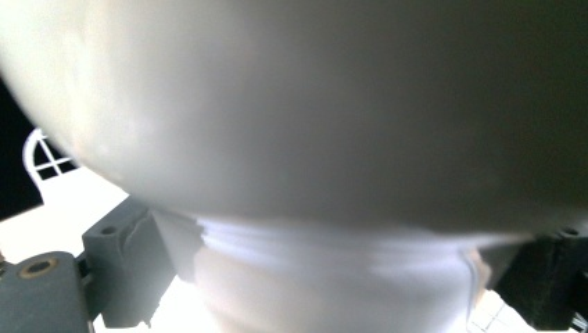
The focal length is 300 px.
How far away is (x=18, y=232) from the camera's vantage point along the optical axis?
0.492m
